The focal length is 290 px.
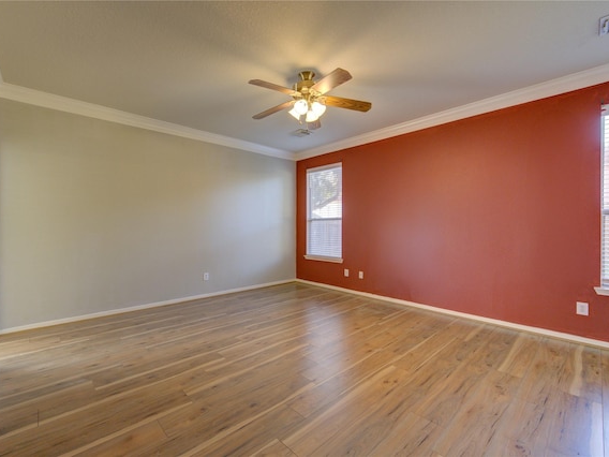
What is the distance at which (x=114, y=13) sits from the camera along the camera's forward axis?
6.34ft

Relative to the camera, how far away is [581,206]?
2.89 meters

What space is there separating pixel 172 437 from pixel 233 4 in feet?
8.73

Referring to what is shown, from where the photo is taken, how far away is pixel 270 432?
62.8 inches

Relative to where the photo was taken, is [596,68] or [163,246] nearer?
[596,68]

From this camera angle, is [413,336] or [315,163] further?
[315,163]

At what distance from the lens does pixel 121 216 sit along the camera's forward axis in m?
3.68

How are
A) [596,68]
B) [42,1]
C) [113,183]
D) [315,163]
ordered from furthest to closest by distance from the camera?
[315,163] > [113,183] > [596,68] > [42,1]

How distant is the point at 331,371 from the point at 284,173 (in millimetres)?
4096

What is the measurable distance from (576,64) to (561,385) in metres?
2.75

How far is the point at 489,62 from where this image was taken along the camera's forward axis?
2.61 meters

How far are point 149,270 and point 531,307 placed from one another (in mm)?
4693

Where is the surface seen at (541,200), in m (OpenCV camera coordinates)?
(2.51, -0.30, 3.12)

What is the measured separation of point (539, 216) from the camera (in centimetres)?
313

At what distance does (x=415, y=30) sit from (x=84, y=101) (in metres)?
3.59

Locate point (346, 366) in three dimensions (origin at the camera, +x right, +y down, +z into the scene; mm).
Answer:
(344, 1134, 2364)

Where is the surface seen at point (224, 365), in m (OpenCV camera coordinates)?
(-0.67, 1.14, 2.35)

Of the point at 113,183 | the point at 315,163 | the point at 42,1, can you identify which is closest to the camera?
the point at 42,1

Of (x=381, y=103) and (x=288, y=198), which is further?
(x=288, y=198)

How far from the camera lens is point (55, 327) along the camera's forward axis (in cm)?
312

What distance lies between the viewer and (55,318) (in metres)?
3.19

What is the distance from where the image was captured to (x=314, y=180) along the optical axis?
5.61 metres

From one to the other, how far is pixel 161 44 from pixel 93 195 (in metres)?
2.18
